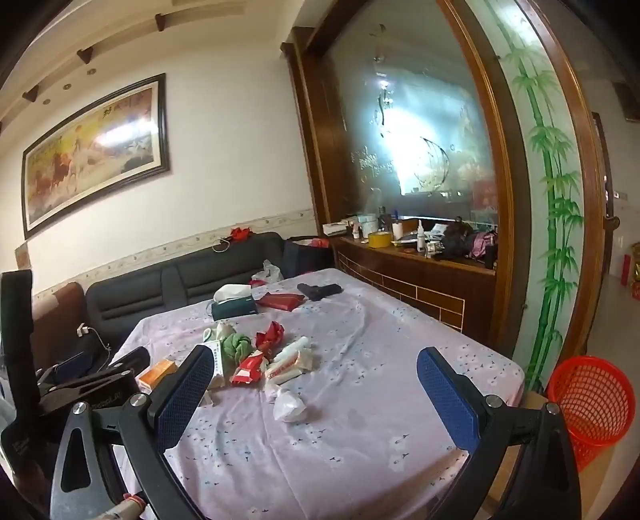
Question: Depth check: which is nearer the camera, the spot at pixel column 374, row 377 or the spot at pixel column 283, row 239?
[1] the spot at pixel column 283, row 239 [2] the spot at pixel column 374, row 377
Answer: [2] the spot at pixel column 374, row 377

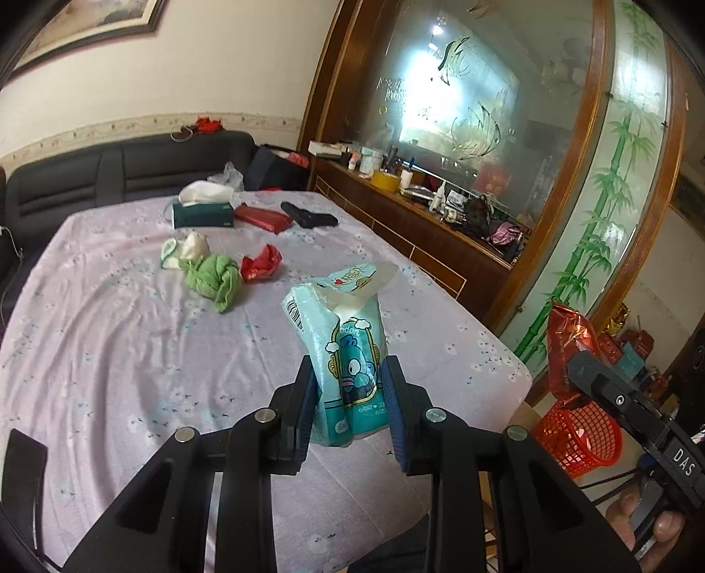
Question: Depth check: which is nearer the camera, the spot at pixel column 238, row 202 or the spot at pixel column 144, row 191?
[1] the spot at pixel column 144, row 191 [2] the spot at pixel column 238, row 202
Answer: [2] the spot at pixel column 238, row 202

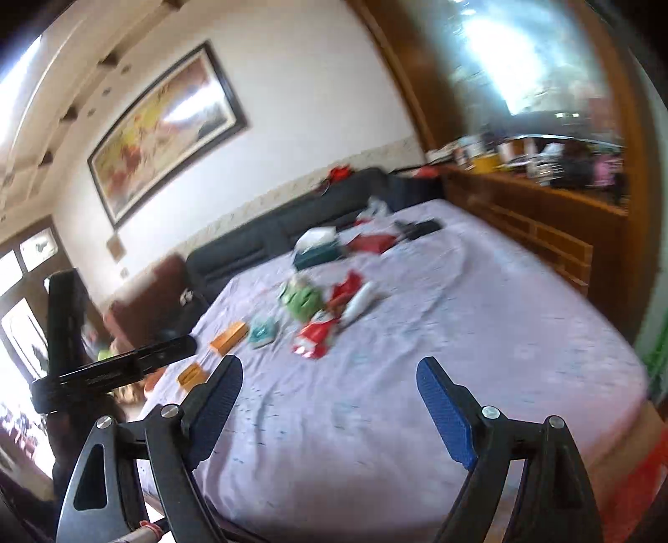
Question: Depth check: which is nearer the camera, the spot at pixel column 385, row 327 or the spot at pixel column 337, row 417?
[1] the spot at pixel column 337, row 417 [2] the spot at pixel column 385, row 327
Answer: [1] the spot at pixel column 337, row 417

